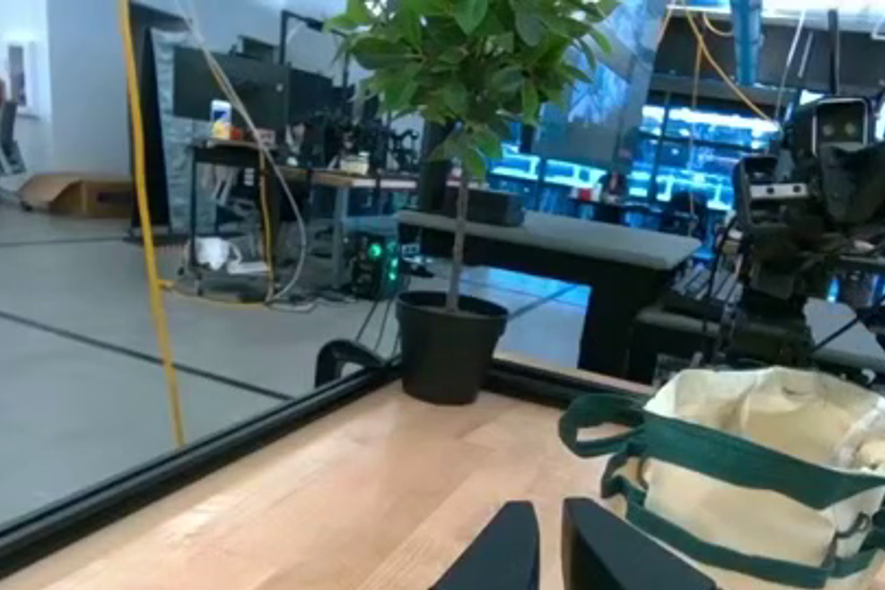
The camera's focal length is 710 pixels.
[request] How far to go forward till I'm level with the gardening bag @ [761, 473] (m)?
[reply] About 0.180 m
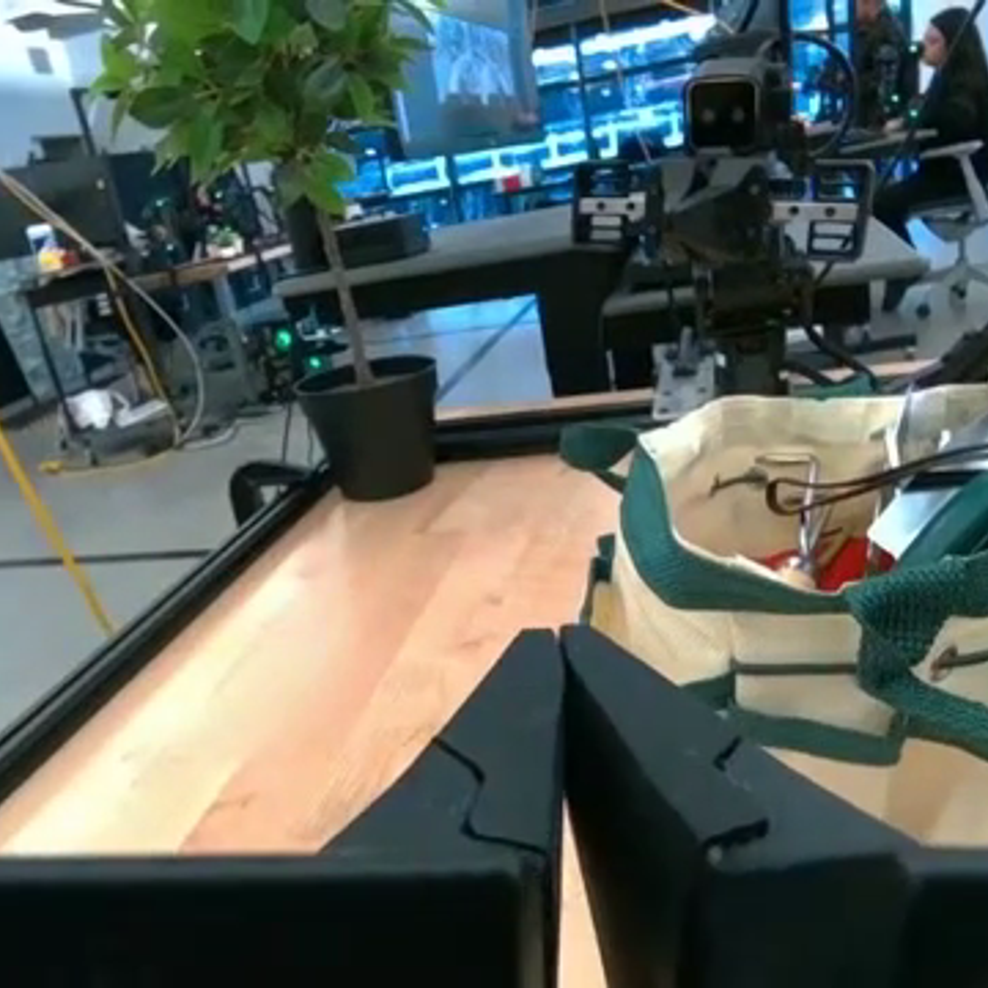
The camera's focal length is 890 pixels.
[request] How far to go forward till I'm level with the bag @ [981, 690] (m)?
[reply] About 0.088 m
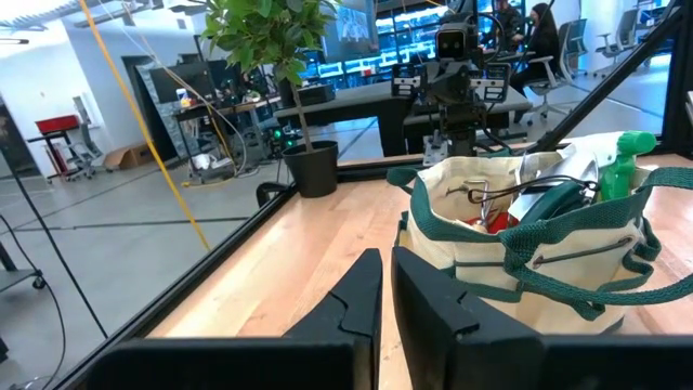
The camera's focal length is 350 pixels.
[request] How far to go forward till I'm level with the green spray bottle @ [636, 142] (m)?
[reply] About 0.119 m
